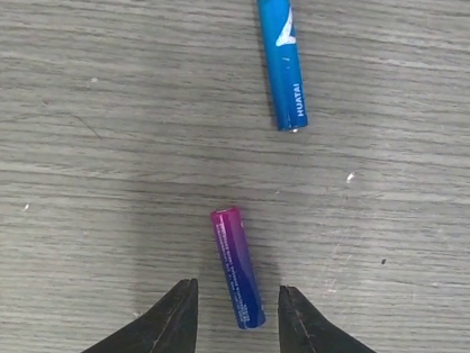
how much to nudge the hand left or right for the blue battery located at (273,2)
I'd say 1.1 centimeters right.
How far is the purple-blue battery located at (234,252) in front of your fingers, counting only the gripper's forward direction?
Estimated 1.0 centimeters.
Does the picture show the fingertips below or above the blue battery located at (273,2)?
The fingertips appear below the blue battery located at (273,2) in the picture.
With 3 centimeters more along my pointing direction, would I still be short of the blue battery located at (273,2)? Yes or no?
yes
